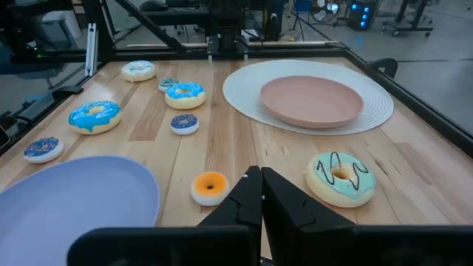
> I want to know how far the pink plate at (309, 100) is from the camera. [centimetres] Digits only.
49
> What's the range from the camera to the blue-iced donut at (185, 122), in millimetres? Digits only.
415
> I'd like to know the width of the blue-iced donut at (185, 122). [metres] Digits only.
0.05
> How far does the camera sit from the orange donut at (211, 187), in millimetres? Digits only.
301
